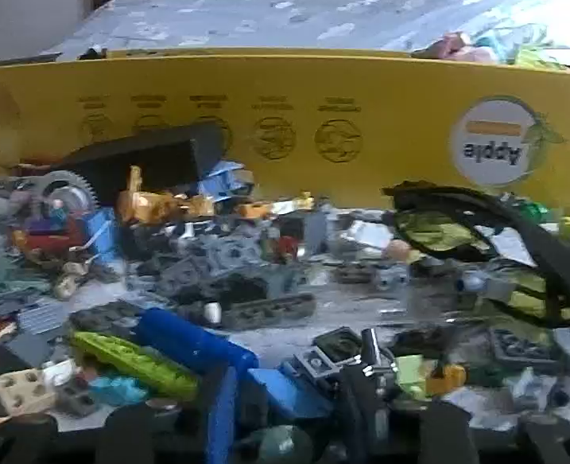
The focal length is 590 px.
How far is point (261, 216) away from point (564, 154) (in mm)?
187

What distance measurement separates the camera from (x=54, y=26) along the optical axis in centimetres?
235.8

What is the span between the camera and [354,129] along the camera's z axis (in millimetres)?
349

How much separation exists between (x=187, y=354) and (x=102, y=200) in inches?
6.46

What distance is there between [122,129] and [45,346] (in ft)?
0.724

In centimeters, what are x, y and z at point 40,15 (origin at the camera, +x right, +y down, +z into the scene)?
(-108.8, -96.3, 235.6)

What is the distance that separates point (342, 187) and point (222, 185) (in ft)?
0.253

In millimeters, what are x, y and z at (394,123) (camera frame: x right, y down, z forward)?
(65, -64, 343)

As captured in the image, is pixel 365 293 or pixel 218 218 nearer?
pixel 365 293

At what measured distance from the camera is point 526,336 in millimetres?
201

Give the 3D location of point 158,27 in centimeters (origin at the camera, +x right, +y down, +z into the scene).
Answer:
(-38.8, -62.8, 172.1)

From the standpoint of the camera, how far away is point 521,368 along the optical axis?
0.180 m

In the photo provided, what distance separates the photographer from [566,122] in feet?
1.057

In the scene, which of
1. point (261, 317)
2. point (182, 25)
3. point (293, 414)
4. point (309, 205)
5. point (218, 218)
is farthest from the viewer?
point (182, 25)

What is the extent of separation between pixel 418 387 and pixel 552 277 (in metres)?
0.076

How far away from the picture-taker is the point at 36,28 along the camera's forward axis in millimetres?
2377

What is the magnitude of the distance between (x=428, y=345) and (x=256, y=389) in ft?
0.296

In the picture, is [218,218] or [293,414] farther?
[218,218]

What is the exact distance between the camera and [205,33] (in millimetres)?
1700

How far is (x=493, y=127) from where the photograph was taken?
33.3cm

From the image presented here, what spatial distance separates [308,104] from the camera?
0.349m

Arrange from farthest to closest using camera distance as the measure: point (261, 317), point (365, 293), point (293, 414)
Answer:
1. point (365, 293)
2. point (261, 317)
3. point (293, 414)

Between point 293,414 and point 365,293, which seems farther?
point 365,293
